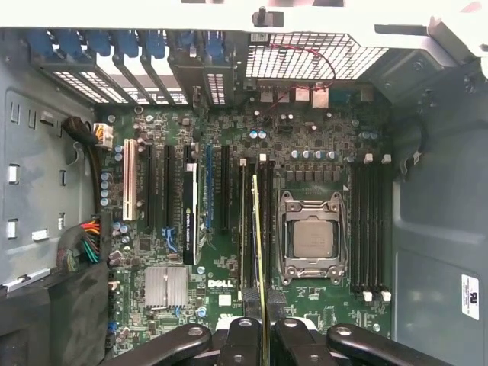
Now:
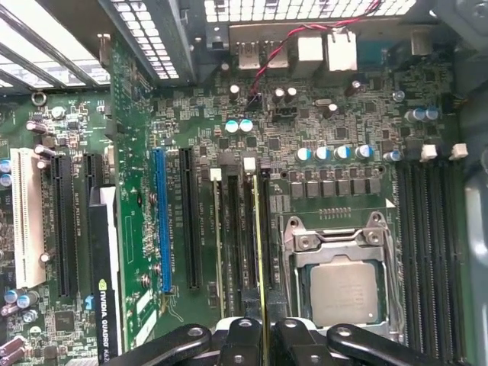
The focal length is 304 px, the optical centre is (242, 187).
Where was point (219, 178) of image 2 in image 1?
[245, 165]
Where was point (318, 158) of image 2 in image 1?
[303, 157]
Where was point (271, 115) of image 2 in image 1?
[277, 129]
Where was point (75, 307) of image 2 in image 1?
[152, 236]
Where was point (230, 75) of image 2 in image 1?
[254, 104]
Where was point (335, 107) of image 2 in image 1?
[315, 127]
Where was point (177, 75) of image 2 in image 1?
[224, 103]
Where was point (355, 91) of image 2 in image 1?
[329, 118]
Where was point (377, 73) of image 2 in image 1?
[344, 108]
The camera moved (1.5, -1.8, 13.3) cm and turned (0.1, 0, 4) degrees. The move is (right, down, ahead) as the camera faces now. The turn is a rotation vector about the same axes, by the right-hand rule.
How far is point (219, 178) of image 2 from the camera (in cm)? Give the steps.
Same point in image 1: (245, 165)
Lens distortion: small
Corrected for the turn = (245, 165) rotated by (-0.1, 0, -4) degrees = (243, 165)
Parallax in x = 243 - 219 = 24 px
Pixels from centre = 243 - 242 = 1 px
Depth = (focal length * move right - pixels from centre * move ahead) / parallax = (304 * 1.5 - 1 * 13.3) / 24 = (456 - 13.3) / 24 = 442.7 / 24 = 18.4 cm
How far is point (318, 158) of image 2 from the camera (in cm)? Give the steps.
Same point in image 1: (303, 157)
Lens distortion: small
Corrected for the turn = (303, 157) rotated by (-0.1, 0, -4) degrees = (301, 153)
Parallax in x = 301 - 318 = -17 px
Pixels from centre = 301 - 242 = 59 px
Depth = (focal length * move right - pixels from centre * move ahead) / parallax = (304 * 1.5 - 59 * 13.3) / (-17) = (456 - 784.7) / (-17) = -328.7 / (-17) = 19.3 cm
